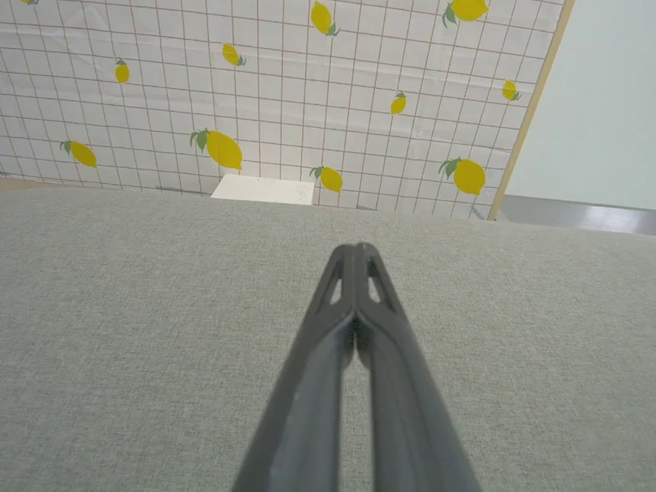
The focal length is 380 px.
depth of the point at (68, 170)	94 cm.
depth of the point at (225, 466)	19 cm.
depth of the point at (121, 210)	37 cm.
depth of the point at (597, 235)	42 cm.
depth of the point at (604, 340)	27 cm.
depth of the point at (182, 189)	96 cm.
